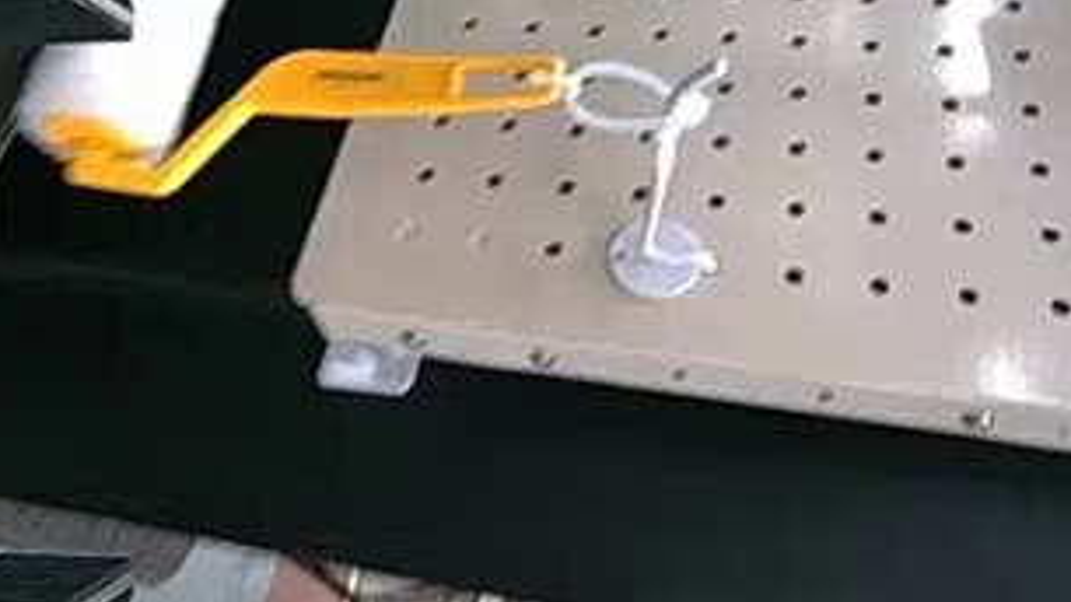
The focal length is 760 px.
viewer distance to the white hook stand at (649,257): 10.8 in
